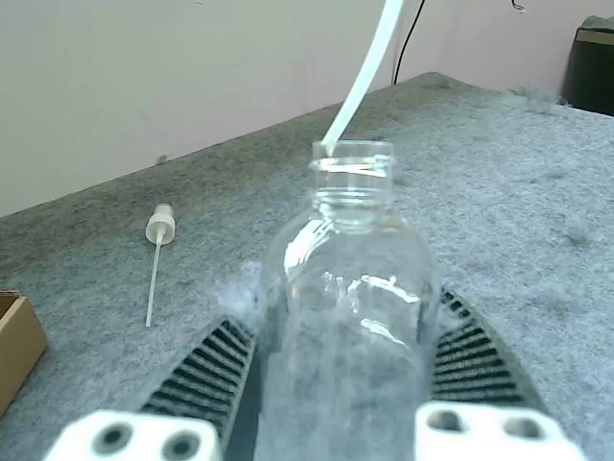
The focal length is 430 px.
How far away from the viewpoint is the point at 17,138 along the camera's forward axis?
397mm

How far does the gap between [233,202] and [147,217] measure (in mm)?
80

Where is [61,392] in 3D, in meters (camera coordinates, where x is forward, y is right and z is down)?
(0.250, -0.141, 0.093)

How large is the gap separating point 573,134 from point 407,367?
0.507 m

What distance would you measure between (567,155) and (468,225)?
183mm

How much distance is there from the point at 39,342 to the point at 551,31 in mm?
1076

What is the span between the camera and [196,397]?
0.091 m

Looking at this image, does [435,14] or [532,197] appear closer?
[532,197]

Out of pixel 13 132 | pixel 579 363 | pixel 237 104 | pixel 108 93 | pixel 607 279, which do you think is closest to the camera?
pixel 579 363

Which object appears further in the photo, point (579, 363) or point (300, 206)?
point (300, 206)

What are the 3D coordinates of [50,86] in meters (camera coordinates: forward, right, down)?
(0.396, -0.235, -0.131)

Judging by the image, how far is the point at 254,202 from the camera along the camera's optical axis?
0.413 meters

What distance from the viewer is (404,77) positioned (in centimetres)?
70.2

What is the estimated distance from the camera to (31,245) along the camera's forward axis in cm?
37.2

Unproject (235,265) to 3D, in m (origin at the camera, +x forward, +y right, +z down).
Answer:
(0.336, -0.056, 0.028)

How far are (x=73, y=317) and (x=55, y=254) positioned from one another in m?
0.087

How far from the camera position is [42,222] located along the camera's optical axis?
1.314 ft

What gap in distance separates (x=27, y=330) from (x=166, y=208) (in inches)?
6.05

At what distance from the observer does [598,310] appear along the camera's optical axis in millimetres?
280

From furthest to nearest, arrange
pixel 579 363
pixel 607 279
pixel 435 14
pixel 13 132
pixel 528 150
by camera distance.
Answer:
1. pixel 435 14
2. pixel 528 150
3. pixel 13 132
4. pixel 607 279
5. pixel 579 363

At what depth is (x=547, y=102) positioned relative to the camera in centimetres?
58.5

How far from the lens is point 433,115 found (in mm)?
575

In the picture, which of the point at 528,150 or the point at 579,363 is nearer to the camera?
the point at 579,363
